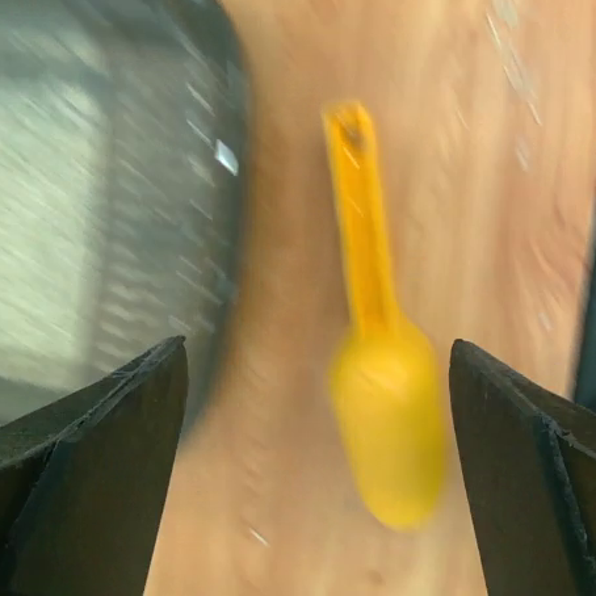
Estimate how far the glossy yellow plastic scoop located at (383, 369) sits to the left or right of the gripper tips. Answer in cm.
3.2 cm to the right
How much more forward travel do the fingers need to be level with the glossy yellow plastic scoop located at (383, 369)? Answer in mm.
66 mm
